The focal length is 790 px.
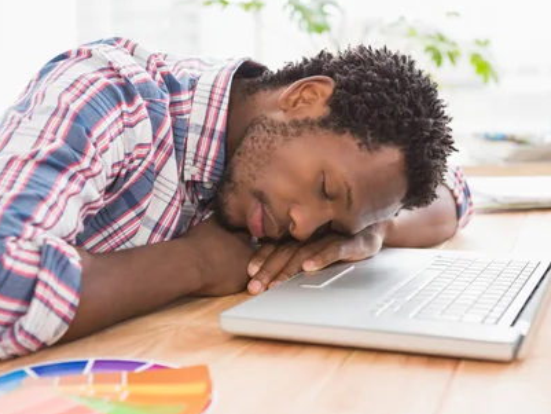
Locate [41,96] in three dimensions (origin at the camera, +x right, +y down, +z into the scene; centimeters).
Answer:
(-26, -12, 89)

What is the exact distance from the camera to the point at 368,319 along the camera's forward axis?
73cm

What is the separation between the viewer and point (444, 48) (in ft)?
8.25

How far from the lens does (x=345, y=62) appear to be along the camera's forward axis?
116 centimetres

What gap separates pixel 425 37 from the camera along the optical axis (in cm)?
239

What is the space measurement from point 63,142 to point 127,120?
129 millimetres

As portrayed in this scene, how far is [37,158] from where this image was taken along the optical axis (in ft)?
2.61

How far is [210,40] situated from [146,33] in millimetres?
427

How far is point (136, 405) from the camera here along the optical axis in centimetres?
57

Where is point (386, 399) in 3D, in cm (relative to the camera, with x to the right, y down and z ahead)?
(8, 14, 59)

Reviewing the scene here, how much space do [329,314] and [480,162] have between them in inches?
66.1

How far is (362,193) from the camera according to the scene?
98 cm

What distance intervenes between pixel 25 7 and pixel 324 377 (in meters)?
1.41

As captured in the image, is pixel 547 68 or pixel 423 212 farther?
pixel 547 68

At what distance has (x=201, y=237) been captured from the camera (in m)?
0.99

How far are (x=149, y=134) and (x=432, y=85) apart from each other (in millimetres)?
414

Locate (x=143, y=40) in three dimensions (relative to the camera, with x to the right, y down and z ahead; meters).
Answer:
(-0.39, -0.49, 2.31)

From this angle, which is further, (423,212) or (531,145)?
(531,145)

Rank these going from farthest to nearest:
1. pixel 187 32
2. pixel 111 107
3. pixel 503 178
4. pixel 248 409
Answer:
1. pixel 187 32
2. pixel 503 178
3. pixel 111 107
4. pixel 248 409

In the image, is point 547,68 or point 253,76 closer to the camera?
point 253,76

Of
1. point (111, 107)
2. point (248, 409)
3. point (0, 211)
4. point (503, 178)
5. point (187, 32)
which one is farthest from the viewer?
point (187, 32)

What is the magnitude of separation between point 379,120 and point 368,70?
0.12 meters

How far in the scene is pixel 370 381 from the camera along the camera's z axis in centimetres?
63
